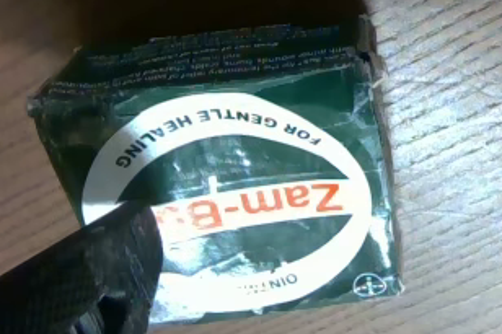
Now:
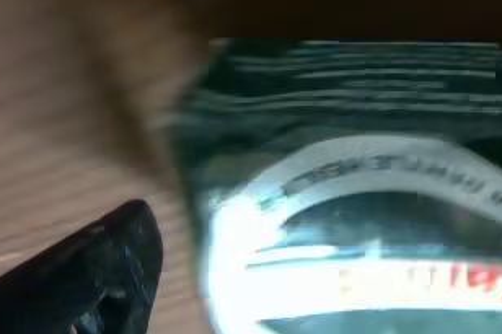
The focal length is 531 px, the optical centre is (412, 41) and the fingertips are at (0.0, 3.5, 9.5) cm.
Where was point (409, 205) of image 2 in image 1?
[229, 145]
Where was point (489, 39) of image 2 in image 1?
[283, 22]
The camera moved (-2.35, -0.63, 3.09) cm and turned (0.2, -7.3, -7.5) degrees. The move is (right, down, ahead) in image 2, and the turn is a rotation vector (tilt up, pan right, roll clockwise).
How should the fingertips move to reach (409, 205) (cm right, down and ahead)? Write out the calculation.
Same point in image 1: (229, 145)
Lens distortion: small
With the camera's turn undone = (229, 145) rotated by (-0.2, 7.3, 7.5) degrees = (290, 124)
Parallax in x = 290 - 409 = -119 px
Pixels from centre = 290 - 412 = -122 px
Depth = (focal length * move right - pixels from centre * move ahead) / parallax = (531 * (-2.35) - (-122) * 3.09) / (-119) = (-1247.85 - (-376.98)) / (-119) = -870.87 / (-119) = 7.3 cm
Right of the camera = (x - centre x) * depth / focal length = (409 - 412) * 7.3 / 531 = 0.0 cm
Down from the camera = (y - centre y) * depth / focal length = (205 - 41) * 7.3 / 531 = 2.3 cm
From the fingertips = (right, down, depth) - fingertips = (0.0, 2.3, 7.3) - (0.0, 3.5, 9.5) = (0.0, -1.2, -2.2) cm
Would closing now pinch that exact spot? no
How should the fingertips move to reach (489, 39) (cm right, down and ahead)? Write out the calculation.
Same point in image 1: (283, 22)
Lens distortion: small
With the camera's turn undone = (283, 22) rotated by (-0.2, 7.3, 7.5) degrees = (356, 12)
Parallax in x = 356 - 489 = -133 px
Pixels from centre = 356 - 412 = -56 px
Depth = (focal length * move right - pixels from centre * move ahead) / parallax = (531 * (-2.35) - (-56) * 3.09) / (-133) = (-1247.85 - (-173.04)) / (-133) = -1074.81 / (-133) = 8.1 cm
Right of the camera = (x - centre x) * depth / focal length = (489 - 412) * 8.1 / 531 = 1.2 cm
Down from the camera = (y - centre y) * depth / focal length = (39 - 41) * 8.1 / 531 = 0.0 cm
From the fingertips = (right, down, depth) - fingertips = (1.2, 0.0, 8.1) - (0.0, 3.5, 9.5) = (1.2, -3.5, -1.4) cm
Would closing now pinch that exact spot? no
